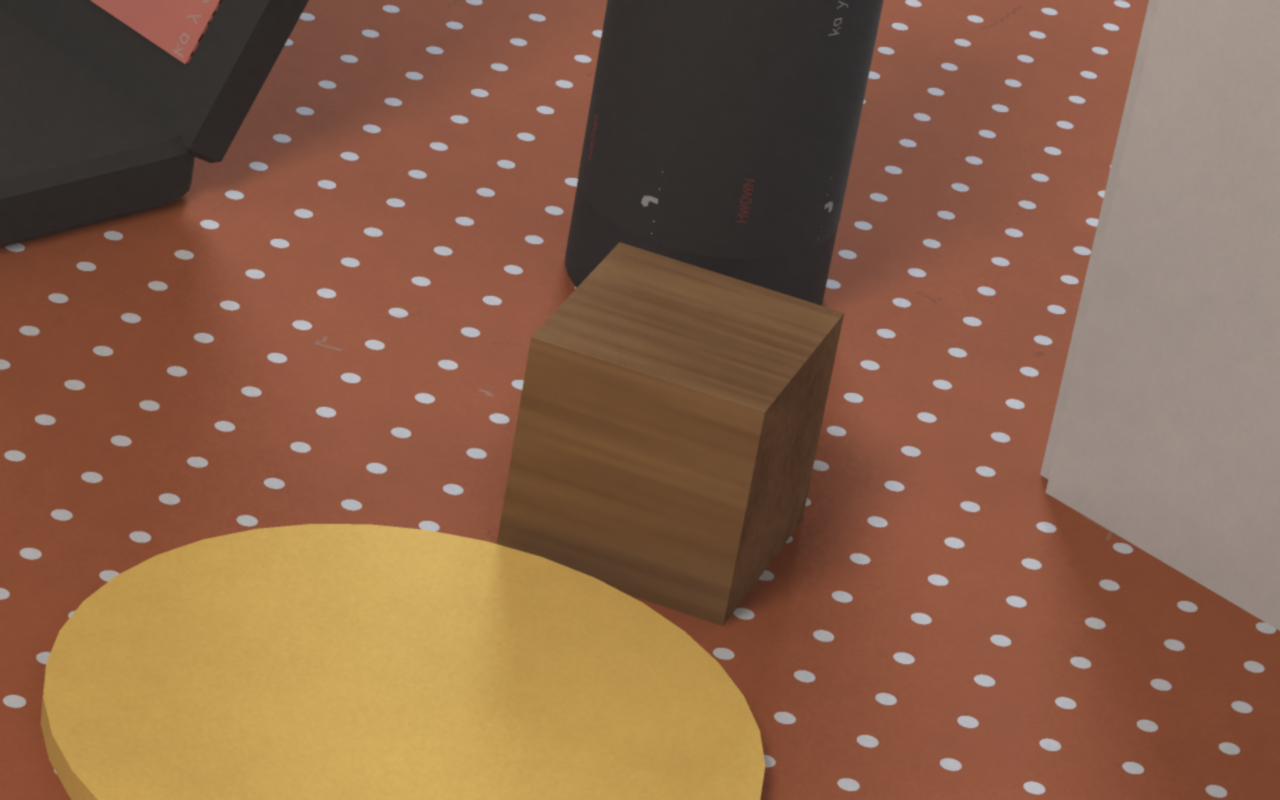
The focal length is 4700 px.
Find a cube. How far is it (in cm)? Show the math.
Pixel: (669, 431)
Edge pixels: (616, 588), (715, 273)
Apparent size = √((715 − 616)² + (588 − 273)²) = 330 px
Physical size ≈ 4.9 cm
Depth = focal length × physical size ÷ apparent size = 4700 × 4.9 ÷ 330 = 69.8 cm
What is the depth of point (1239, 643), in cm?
68.2
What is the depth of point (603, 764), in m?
0.62
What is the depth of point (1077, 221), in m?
0.80
